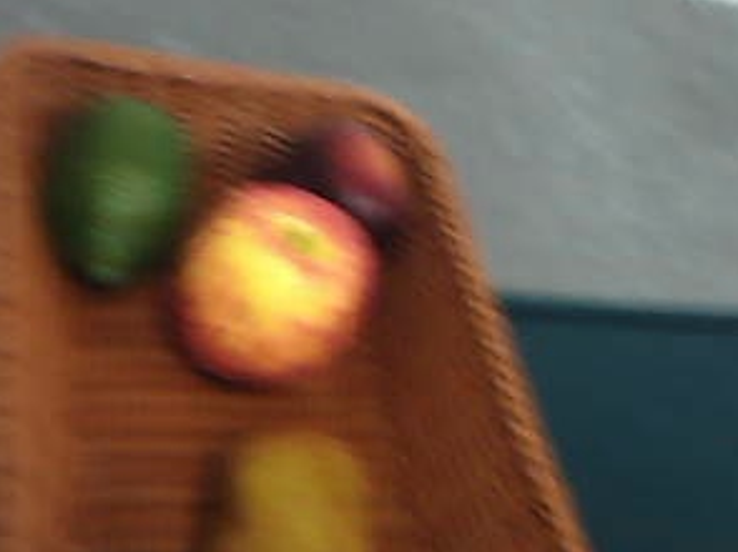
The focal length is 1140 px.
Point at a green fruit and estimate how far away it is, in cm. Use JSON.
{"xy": [119, 186], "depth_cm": 42.2}
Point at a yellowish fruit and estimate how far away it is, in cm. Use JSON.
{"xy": [294, 525], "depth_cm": 36.0}
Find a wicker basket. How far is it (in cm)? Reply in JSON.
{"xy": [28, 510], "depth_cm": 33.4}
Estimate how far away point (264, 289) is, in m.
0.40
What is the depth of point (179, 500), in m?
0.41
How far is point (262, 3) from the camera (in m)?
0.65
